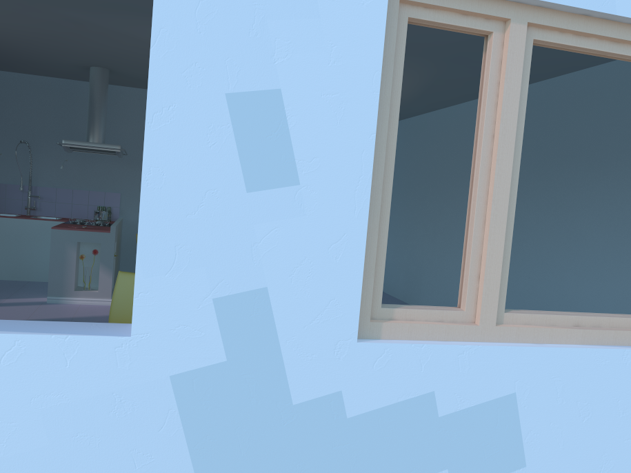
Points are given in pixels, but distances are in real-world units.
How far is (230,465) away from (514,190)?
1.44 m

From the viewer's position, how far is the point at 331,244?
2.08 meters

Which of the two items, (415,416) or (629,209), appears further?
(629,209)

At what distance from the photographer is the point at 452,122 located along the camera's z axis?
7280 mm

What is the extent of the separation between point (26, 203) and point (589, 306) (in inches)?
257

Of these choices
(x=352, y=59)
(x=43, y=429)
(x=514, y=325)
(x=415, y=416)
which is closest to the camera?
(x=43, y=429)

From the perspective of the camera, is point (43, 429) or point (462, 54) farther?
point (462, 54)

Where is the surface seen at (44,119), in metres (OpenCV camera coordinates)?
(-3.41, -1.47, 7.66)

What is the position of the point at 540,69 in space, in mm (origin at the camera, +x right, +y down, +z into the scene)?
(1925, -1432, 5286)

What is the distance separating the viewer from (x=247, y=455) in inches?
80.7

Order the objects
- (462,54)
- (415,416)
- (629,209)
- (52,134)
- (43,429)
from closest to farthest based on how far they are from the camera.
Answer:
(43,429) → (415,416) → (629,209) → (462,54) → (52,134)

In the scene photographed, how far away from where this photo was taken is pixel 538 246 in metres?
5.25

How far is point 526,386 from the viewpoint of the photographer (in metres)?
2.32

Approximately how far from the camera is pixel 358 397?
2.14m

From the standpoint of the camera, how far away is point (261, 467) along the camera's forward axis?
2068 millimetres

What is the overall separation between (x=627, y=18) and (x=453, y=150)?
4.78 metres

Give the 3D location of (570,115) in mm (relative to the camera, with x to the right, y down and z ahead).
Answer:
(2154, -1021, 5207)

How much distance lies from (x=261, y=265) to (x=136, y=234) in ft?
16.6

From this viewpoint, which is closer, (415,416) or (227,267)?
(227,267)

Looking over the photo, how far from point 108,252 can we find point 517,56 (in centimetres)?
483

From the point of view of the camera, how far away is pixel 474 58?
5122 millimetres

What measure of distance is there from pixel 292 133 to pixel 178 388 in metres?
0.91

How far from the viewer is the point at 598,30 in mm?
2361
